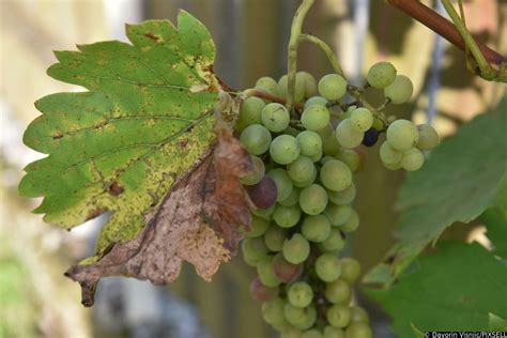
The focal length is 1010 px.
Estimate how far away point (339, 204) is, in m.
0.461
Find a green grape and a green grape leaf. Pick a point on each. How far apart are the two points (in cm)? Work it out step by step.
Green grape: pixel (249, 112), depth ~ 42.4 cm
Green grape leaf: pixel (122, 125), depth ~ 42.5 cm
Offset in the image plane ~ 5.4 cm
Depth offset = 42.5 - 42.4 = 0.1 cm
Total distance = sqrt(offset in the image plane**2 + depth offset**2) = sqrt(5.4**2 + 0.1**2) = 5.4 cm
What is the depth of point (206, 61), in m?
0.425
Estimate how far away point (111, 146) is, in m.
0.426
